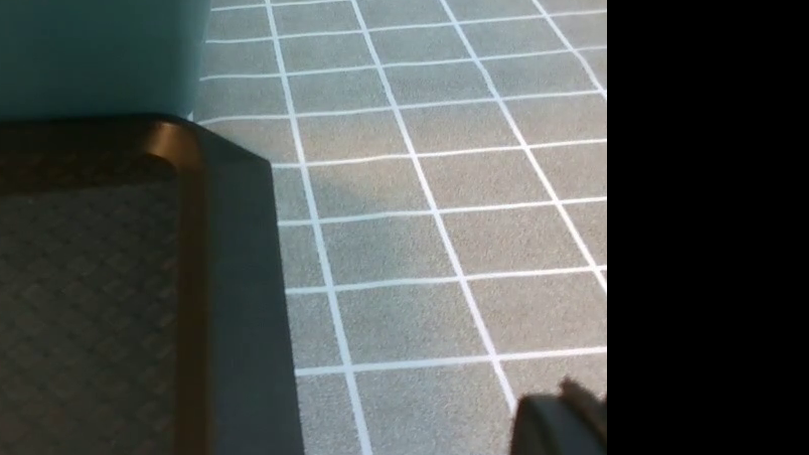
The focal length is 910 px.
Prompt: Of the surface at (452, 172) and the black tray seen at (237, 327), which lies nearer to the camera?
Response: the black tray seen at (237, 327)

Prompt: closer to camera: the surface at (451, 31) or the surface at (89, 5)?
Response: the surface at (89, 5)

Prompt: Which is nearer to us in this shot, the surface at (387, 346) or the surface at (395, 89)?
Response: the surface at (387, 346)

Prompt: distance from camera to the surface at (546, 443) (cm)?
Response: 9.8 cm

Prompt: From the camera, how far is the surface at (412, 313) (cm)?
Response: 33.7 cm

